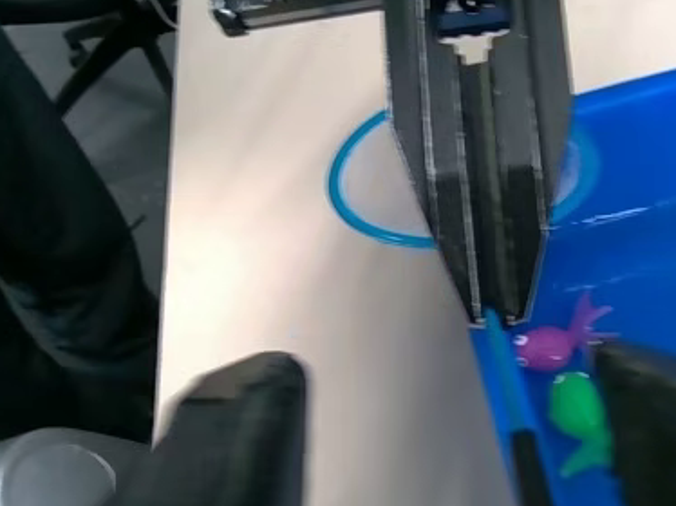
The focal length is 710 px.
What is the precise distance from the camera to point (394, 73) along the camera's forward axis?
0.449 feet

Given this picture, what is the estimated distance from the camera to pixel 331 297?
0.32 metres

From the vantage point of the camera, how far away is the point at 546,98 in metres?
0.13

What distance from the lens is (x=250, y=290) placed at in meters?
0.34

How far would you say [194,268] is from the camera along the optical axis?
35.6cm

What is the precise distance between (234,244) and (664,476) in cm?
30.3

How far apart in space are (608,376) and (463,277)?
4.1 centimetres

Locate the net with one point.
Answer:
[371,194]

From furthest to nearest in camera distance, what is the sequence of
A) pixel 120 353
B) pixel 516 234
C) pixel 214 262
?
pixel 120 353, pixel 214 262, pixel 516 234

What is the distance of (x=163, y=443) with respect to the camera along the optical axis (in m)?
0.07

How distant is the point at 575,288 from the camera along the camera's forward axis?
0.883 feet

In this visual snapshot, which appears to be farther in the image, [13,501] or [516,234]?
[13,501]

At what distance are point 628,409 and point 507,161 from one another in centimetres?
5.6

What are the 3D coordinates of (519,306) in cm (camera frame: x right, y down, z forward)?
(3.1, 0.9, 12.0)

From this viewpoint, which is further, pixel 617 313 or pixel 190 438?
pixel 617 313

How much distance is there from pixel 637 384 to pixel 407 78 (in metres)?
0.08

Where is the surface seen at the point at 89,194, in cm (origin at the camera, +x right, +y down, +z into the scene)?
(-29.2, -6.8, 87.9)

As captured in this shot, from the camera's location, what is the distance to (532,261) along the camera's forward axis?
0.12 m
